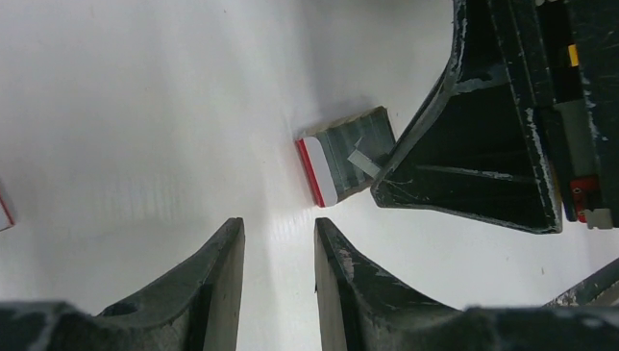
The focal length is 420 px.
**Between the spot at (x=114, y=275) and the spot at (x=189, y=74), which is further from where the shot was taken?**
The spot at (x=189, y=74).

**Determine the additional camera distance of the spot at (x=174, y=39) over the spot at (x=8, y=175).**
4.6 cm.

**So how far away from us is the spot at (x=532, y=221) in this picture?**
15.6 cm.

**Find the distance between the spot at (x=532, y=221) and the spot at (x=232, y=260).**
11.2 cm.

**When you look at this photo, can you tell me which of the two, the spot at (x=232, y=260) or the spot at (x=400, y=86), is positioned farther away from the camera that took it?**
The spot at (x=400, y=86).

